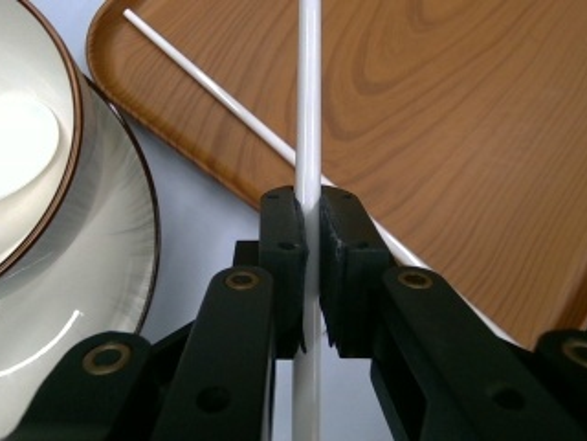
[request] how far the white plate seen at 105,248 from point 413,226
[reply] ~14.1 centimeters
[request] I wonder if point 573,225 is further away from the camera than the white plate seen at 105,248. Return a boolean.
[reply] True
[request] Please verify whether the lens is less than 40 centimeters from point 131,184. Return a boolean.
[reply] True
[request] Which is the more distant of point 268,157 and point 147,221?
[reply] I think point 268,157.
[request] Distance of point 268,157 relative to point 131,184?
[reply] I'd say 6.3 centimeters.
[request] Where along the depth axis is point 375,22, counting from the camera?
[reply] That's 20.1 centimeters.
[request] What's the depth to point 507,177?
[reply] Depth: 19.7 centimeters.
